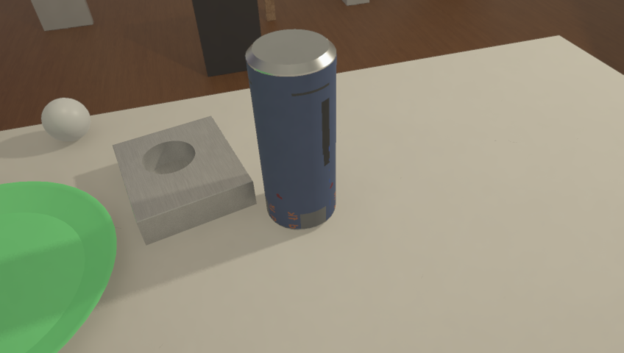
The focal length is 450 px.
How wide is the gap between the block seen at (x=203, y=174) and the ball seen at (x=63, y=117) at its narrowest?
55mm
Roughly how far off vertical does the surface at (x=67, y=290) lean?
90 degrees
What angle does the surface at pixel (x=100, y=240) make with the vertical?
65 degrees
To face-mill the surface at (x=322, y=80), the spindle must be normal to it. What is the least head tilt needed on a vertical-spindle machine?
90 degrees
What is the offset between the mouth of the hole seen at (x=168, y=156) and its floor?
21mm
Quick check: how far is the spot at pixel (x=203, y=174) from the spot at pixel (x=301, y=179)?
91mm
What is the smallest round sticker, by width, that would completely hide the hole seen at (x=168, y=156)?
42mm
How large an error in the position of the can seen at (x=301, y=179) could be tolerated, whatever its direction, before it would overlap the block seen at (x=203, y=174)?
9mm
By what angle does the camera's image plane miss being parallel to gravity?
42 degrees
